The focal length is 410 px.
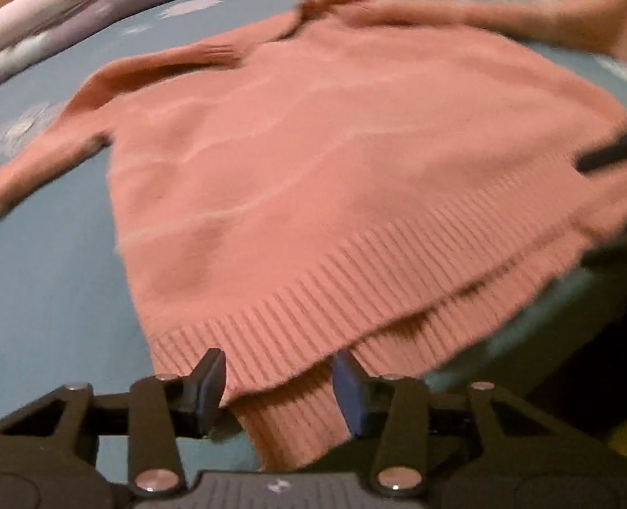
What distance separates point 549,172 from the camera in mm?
255

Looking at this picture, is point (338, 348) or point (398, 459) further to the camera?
point (338, 348)

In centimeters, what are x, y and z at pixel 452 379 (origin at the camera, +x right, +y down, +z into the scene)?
(7.0, 6.2, 19.3)

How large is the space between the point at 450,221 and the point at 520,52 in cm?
28.1

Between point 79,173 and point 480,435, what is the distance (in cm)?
39.8

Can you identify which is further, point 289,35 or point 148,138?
point 289,35

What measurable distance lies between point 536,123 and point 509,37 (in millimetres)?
210

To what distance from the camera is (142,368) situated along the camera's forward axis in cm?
20.7

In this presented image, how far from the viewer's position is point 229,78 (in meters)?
0.412

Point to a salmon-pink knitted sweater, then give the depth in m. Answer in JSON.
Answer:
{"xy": [339, 154], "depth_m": 0.279}

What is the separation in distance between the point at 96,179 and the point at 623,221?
426 millimetres

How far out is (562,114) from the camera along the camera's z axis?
0.984ft

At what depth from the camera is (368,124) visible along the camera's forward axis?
305 millimetres

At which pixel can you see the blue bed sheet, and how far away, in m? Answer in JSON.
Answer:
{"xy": [23, 307], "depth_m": 0.249}

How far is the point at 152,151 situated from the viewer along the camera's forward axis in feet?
1.028

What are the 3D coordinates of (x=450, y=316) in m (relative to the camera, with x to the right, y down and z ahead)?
(0.070, 0.031, 0.202)

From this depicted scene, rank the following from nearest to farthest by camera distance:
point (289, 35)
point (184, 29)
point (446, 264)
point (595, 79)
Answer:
1. point (446, 264)
2. point (595, 79)
3. point (289, 35)
4. point (184, 29)

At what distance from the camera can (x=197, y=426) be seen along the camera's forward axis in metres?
0.093

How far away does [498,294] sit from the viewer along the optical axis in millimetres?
206
